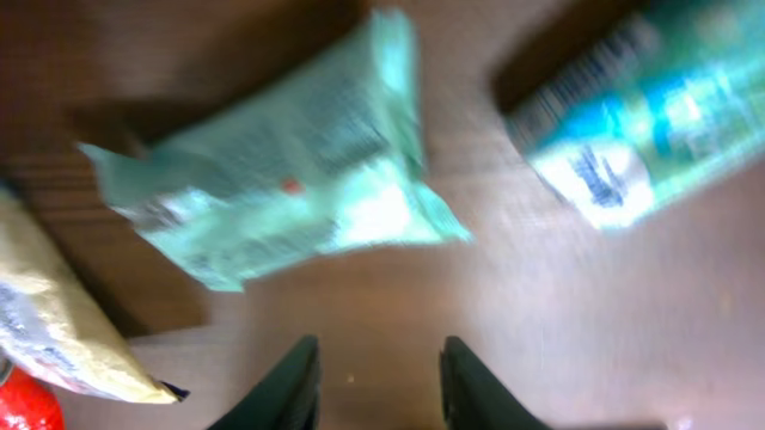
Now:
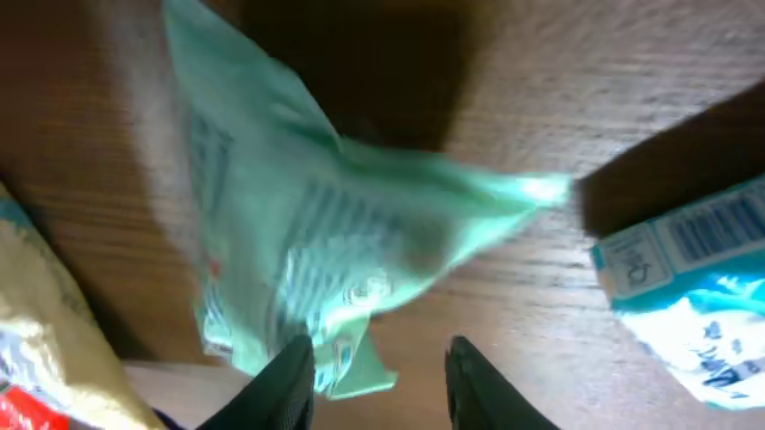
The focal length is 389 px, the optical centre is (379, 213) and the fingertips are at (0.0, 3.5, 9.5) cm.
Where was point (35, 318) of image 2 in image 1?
[42, 273]
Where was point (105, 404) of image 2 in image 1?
[113, 363]
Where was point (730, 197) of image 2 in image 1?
[583, 56]
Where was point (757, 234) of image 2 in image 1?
[598, 74]
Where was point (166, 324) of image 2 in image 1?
[154, 289]
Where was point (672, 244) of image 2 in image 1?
[553, 98]
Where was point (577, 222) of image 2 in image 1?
[490, 104]
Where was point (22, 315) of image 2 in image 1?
[31, 270]
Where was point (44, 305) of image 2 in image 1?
[46, 264]
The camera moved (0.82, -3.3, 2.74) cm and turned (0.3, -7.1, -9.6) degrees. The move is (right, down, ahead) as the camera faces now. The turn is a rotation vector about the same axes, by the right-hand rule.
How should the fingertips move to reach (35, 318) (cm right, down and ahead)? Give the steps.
Match in image 1: (42, 273)
Lens distortion: small
With the camera's turn undone = (42, 273) rotated by (-0.3, 7.1, 9.6) degrees = (114, 221)
Disparity in y = 221 - 318 = -97 px
Pixels from centre = 221 - 213 = 8 px
Depth = (focal length × move down - pixels from centre × move ahead) / disparity = (389 × (-3.3) - 8 × 2.74) / (-97) = (-1283.7 - 21.92) / (-97) = -1305.62 / (-97) = 13.5 cm
Right of the camera ≈ -12.1 cm
Down from the camera ≈ 3.7 cm
Offset = (right, down, depth) - fingertips = (-12.1, 3.7, 13.5) - (0.0, 3.5, 9.5) = (-12.1, 0.2, 4.0) cm
Would closing now pinch that exact spot? no
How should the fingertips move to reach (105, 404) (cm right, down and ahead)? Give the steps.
Match in image 1: (113, 363)
Lens distortion: small
With the camera's turn undone = (113, 363) rotated by (-0.3, 7.1, 9.6) degrees = (159, 315)
Disparity in y = 315 - 404 = -89 px
Pixels from centre = 315 - 213 = 102 px
Depth = (focal length × move down - pixels from centre × move ahead) / disparity = (389 × (-3.3) - 102 × 2.74) / (-89) = (-1283.7 - 279.48) / (-89) = -1563.18 / (-89) = 17.6 cm
Right of the camera ≈ -12.6 cm
Down from the camera ≈ 8.7 cm
Offset = (right, down, depth) - fingertips = (-12.6, 8.7, 17.6) - (0.0, 3.5, 9.5) = (-12.6, 5.2, 8.1) cm
Would closing now pinch that exact spot? no
